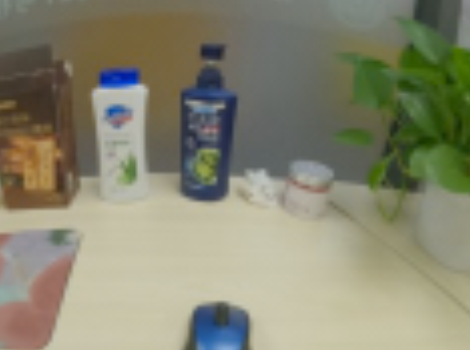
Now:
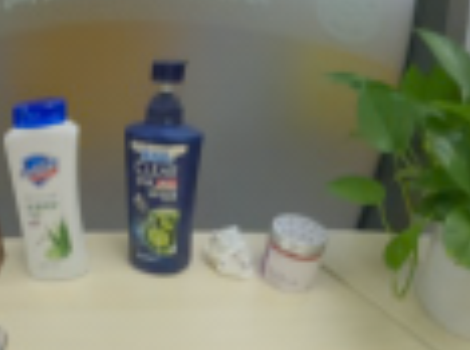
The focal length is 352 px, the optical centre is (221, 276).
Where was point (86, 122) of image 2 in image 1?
[152, 87]
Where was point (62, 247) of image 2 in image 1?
[130, 175]
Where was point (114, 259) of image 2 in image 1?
[169, 190]
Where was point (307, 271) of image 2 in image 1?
[317, 201]
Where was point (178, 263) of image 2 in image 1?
[218, 192]
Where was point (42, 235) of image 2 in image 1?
[115, 164]
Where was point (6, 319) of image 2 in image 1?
[81, 225]
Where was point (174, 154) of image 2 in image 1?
[217, 108]
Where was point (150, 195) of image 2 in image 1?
[198, 137]
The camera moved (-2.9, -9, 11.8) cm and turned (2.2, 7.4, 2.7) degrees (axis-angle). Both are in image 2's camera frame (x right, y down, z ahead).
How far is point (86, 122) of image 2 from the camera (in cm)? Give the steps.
Match in image 1: (152, 87)
Lens distortion: too large to triangulate
Depth by eye ≈ 45.8 cm
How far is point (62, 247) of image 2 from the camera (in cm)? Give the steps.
Match in image 1: (130, 175)
Lens distortion: too large to triangulate
Depth by eye ≈ 35.9 cm
